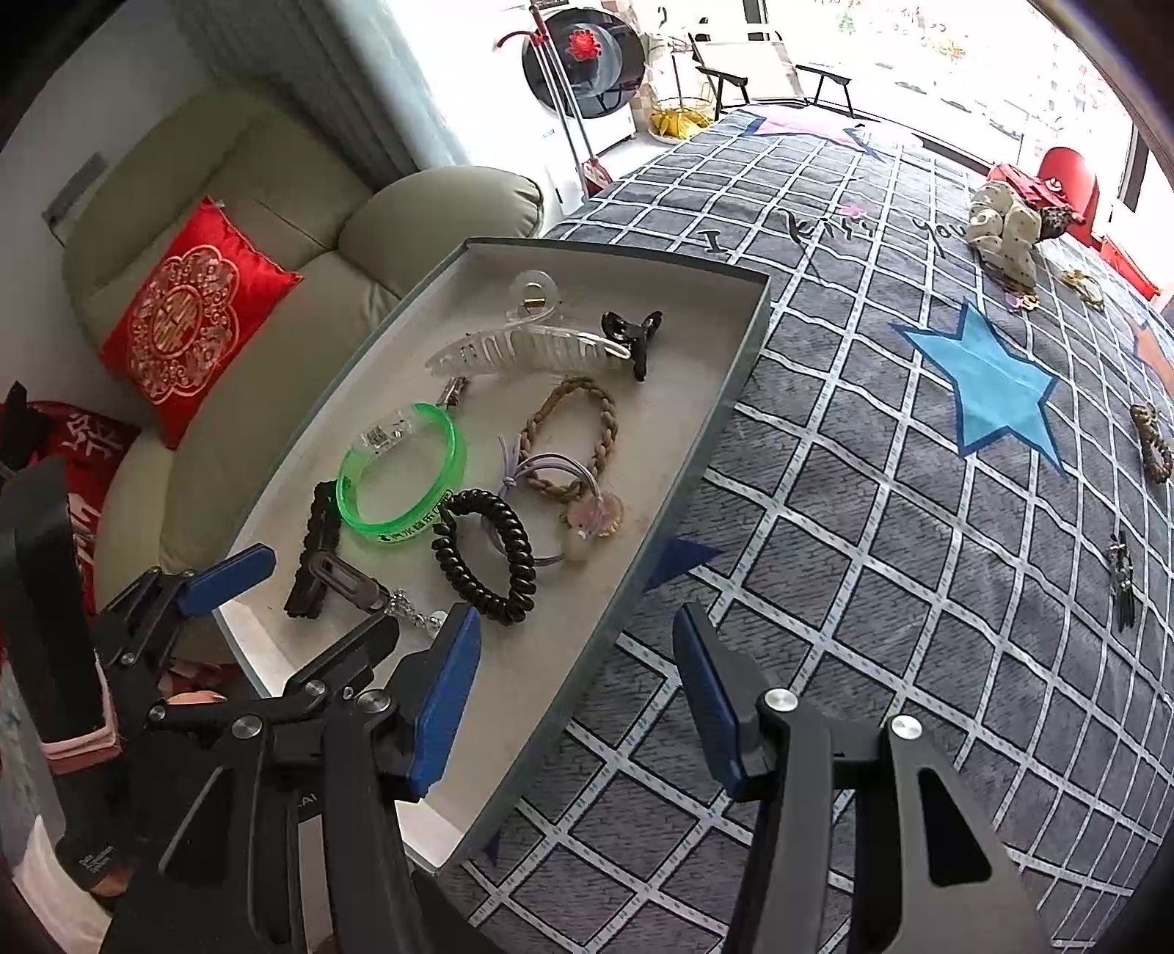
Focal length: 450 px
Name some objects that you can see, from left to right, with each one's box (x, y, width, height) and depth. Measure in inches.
1. black hair clip: [285, 481, 57, 138], 7.9 in
2. green bracelet: [336, 403, 131, 140], 9.1 in
3. clear hair claw clip: [426, 271, 206, 107], 8.4 in
4. black spiral hair tie: [431, 489, 105, 137], 6.7 in
5. brown braided hair tie: [519, 376, 99, 127], 7.5 in
6. black hair clip: [601, 311, 62, 71], 8.0 in

